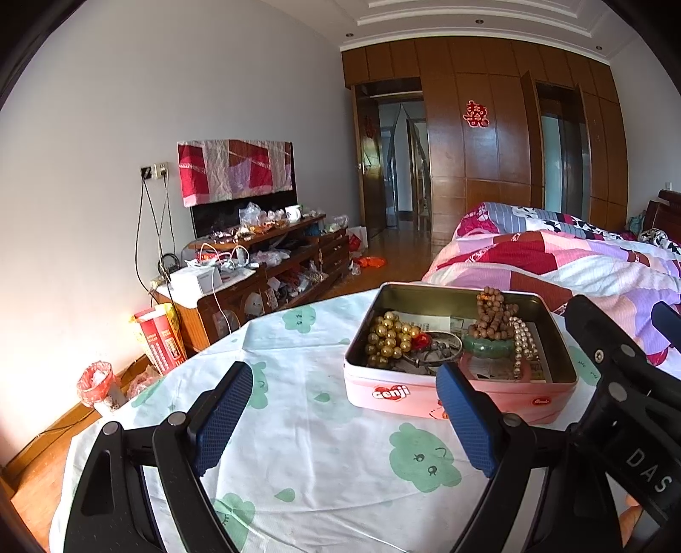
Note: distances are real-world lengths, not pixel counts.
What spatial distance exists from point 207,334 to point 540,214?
191.0 cm

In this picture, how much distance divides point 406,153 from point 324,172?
196.9 cm

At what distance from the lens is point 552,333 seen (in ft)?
0.634

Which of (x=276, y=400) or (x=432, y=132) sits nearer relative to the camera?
(x=276, y=400)

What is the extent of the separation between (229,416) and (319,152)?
2552mm

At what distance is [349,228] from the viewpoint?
2832mm

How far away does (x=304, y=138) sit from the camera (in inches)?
79.02

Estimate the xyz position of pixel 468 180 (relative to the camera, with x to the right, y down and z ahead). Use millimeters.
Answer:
(1371, -1233, 2439)

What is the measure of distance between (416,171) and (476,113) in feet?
5.201

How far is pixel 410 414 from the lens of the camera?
0.191 m

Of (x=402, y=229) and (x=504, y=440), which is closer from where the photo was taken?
(x=504, y=440)

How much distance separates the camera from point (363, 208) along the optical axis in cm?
303.8

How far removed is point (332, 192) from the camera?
2.497 m

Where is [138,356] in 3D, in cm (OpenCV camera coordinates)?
(-109.3, 33.9, 105.6)

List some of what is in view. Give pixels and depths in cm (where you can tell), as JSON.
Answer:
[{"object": "pearl strand", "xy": [522, 345]}, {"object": "cluttered wooden cabinet", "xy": [264, 272], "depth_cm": 130.0}, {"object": "pink tin box", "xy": [392, 394], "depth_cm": 18.7}, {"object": "red carton", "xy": [160, 336], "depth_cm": 98.4}, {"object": "green bangle", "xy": [485, 347]}]

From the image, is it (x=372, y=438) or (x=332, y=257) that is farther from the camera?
(x=332, y=257)

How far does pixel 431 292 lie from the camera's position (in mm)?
303

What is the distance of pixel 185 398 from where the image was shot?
0.203 meters
